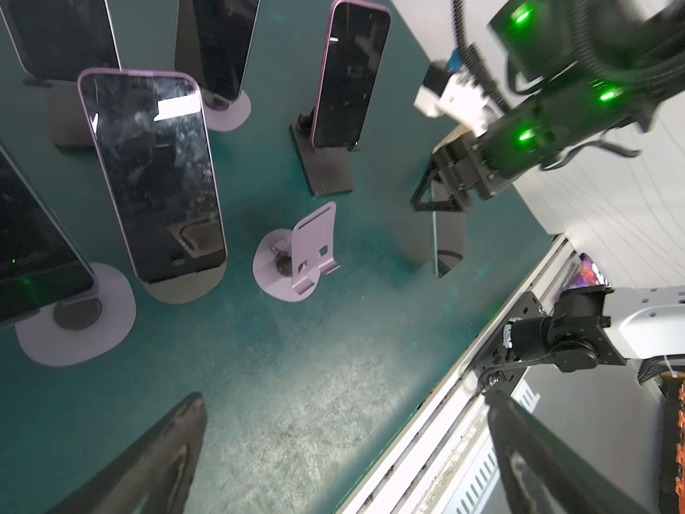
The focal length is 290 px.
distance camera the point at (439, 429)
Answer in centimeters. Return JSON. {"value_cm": 38.0}
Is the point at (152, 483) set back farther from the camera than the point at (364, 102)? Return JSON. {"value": false}
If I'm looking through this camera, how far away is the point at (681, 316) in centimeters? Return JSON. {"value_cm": 27.7}
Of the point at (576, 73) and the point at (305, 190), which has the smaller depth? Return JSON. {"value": "point at (576, 73)"}
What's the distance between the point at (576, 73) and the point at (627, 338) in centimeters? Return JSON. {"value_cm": 26.9}
